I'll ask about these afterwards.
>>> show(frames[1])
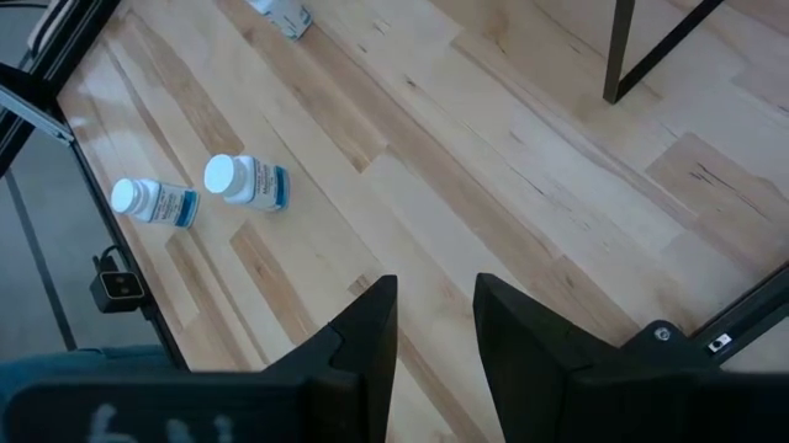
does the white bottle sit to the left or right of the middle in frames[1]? Left
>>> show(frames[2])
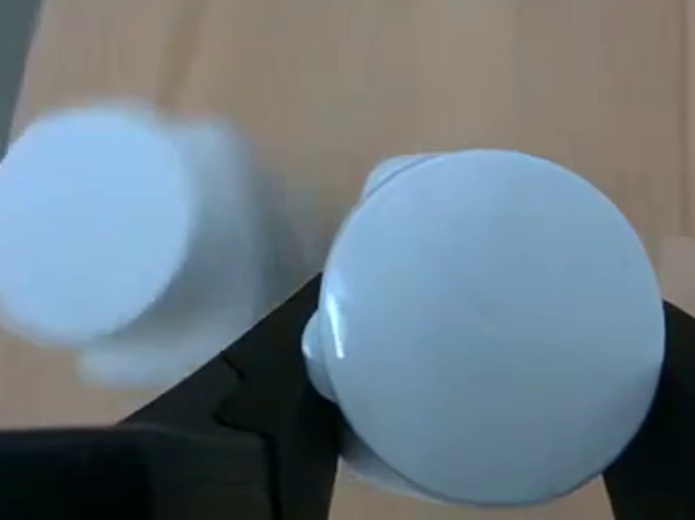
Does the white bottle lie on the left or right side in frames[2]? Right
